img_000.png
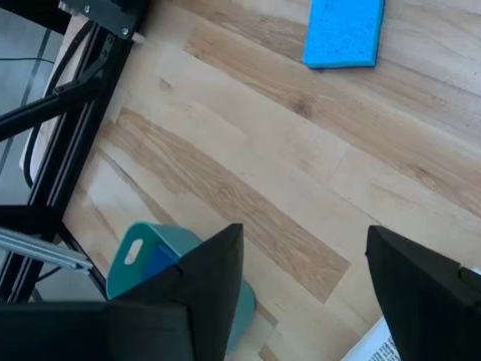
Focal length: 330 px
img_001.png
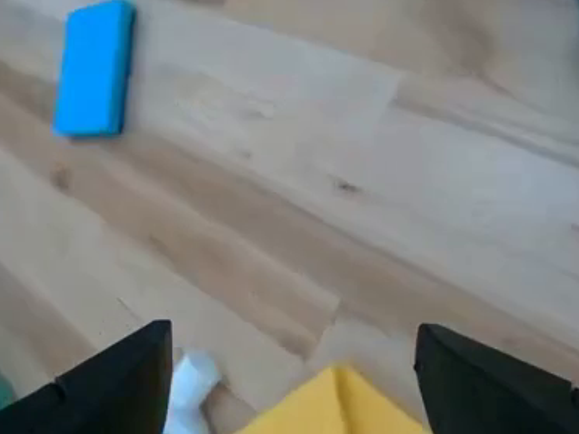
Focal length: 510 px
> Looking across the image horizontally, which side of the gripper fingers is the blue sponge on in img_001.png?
left
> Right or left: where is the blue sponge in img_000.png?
right
